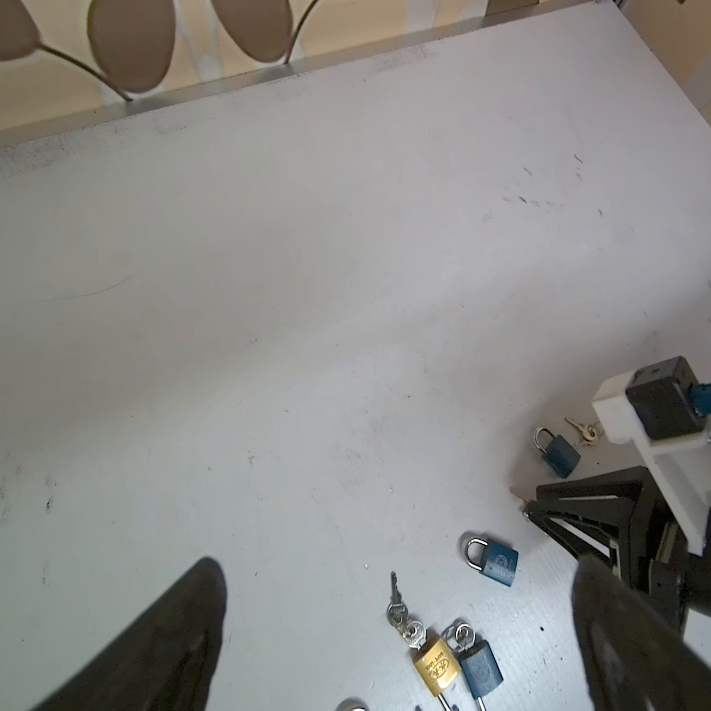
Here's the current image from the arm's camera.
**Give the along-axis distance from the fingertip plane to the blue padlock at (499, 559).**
Roughly 141 millimeters.

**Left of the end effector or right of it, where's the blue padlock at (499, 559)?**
Right, that's it.

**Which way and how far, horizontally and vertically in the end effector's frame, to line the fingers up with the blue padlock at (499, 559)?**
It's 76 millimeters right and 175 millimeters down in the gripper's frame.

